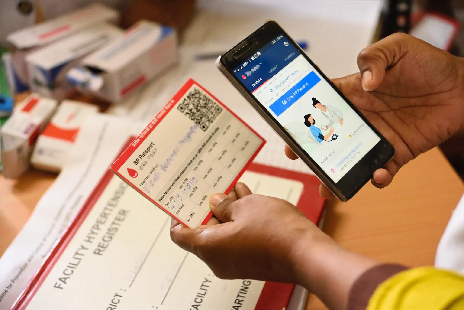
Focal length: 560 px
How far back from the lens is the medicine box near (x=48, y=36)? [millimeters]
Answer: I'd estimate 592 mm.
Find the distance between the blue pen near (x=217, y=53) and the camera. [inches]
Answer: 26.2 in from the camera.
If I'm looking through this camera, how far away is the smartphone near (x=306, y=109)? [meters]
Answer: Depth: 0.443 m.
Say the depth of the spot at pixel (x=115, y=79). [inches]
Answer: That's 22.6 in.
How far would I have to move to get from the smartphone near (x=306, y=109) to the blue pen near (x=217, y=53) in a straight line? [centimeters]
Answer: About 25.0 cm apart.
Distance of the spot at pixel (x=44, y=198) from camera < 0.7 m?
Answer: yep
